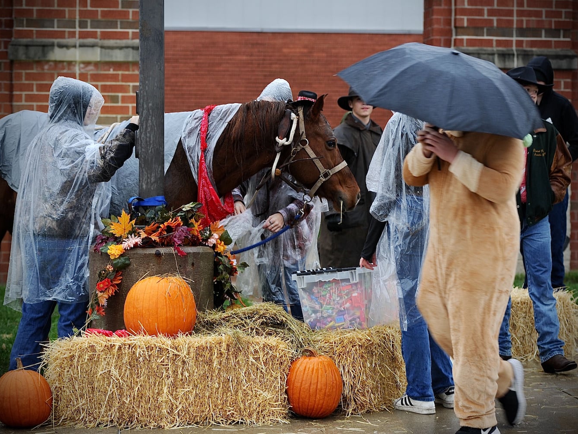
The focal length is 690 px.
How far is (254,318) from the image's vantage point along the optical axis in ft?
14.7

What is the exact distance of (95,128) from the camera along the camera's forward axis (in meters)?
5.58

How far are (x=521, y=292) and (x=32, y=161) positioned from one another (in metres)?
4.35

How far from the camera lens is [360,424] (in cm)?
426

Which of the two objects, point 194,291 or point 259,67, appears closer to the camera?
point 194,291

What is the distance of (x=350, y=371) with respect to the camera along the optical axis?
448 cm

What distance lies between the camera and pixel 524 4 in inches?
352

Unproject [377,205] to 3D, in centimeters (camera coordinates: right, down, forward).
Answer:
(56, -8, 440)

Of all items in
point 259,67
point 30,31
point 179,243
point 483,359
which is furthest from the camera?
point 259,67

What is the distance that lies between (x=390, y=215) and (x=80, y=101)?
2.19 m

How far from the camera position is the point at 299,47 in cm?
1851

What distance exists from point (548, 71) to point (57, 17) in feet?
17.9

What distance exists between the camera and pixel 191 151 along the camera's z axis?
4.85 meters

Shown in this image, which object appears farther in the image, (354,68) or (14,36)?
(14,36)

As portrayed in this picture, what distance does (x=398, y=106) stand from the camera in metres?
3.18

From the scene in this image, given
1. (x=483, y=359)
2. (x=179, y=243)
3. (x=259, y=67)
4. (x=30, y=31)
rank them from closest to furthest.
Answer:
(x=483, y=359) → (x=179, y=243) → (x=30, y=31) → (x=259, y=67)

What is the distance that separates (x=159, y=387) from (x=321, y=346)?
107cm

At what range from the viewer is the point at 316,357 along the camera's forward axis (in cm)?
436

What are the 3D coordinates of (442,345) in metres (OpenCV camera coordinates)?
(0.80, 0.67, 3.61)

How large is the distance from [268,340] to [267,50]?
1516 centimetres

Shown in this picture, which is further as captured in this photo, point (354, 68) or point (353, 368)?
point (353, 368)

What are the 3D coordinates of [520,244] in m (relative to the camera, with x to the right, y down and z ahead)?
(1.91, 0.23, 5.73)

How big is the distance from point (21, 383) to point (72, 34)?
17.1 feet
